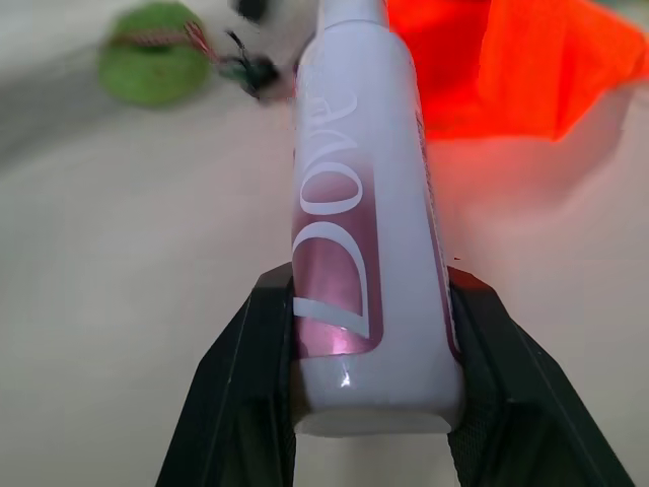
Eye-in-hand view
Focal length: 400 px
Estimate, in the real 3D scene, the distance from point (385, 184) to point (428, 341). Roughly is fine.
33 millimeters

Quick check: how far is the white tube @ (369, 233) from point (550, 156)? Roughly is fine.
158 millimeters

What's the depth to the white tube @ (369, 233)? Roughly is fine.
75 millimeters

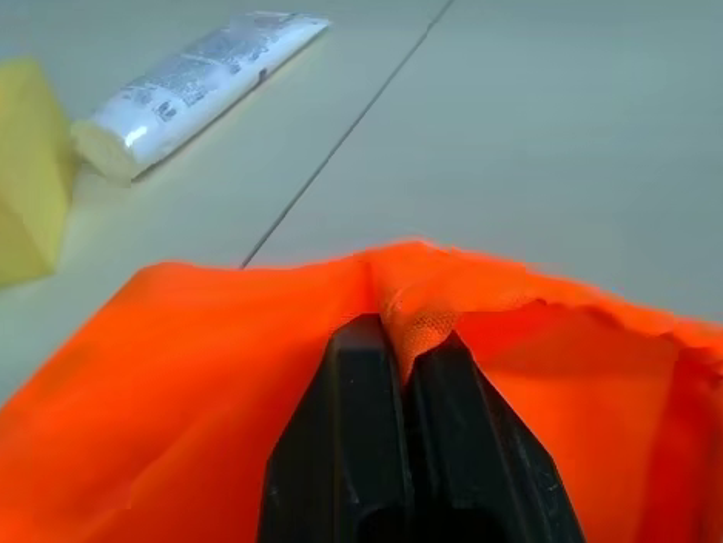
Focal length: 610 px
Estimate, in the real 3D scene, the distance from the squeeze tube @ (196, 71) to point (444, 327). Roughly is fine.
267 millimeters

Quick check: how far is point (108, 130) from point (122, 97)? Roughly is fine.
22 millimeters

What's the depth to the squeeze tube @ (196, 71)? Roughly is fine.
306 millimeters

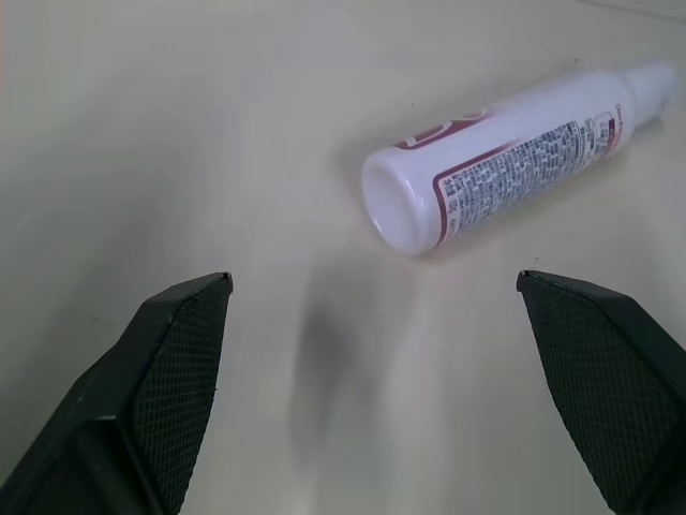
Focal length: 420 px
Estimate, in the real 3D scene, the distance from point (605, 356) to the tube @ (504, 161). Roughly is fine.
95 millimeters

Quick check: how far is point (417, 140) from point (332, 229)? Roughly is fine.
46 millimeters

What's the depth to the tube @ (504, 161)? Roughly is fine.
149 millimeters

